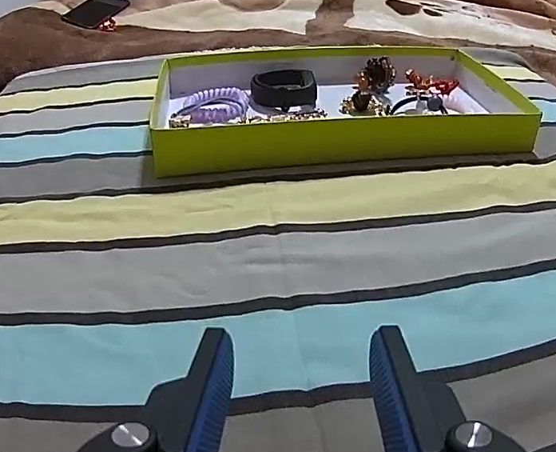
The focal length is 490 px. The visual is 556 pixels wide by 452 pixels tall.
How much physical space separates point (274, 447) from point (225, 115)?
266mm

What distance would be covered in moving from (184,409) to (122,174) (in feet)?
0.814

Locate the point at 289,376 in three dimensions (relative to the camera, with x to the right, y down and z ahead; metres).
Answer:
(0.004, 0.059, 0.187)

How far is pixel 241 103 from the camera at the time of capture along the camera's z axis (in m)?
0.376

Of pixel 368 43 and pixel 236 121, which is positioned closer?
pixel 236 121

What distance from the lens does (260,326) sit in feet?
0.686

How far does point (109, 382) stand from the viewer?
0.184 metres

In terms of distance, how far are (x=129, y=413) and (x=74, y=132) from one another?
10.32 inches

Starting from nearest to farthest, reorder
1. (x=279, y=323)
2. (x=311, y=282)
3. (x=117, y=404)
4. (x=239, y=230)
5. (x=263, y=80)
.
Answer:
(x=117, y=404) < (x=279, y=323) < (x=311, y=282) < (x=239, y=230) < (x=263, y=80)

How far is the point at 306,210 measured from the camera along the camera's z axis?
27.5 centimetres

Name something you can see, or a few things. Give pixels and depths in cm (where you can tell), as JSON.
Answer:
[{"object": "striped bed cover", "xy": [226, 272], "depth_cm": 23.6}, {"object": "purple coil bracelet", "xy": [213, 103]}]

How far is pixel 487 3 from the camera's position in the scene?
1.049m

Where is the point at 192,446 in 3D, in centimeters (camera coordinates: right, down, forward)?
(-1.5, 3.8, 7.9)

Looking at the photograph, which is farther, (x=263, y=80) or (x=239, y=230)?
(x=263, y=80)

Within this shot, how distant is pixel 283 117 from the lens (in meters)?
0.367

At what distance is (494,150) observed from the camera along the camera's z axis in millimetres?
330

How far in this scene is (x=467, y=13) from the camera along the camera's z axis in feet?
3.057

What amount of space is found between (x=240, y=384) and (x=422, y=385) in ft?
0.346
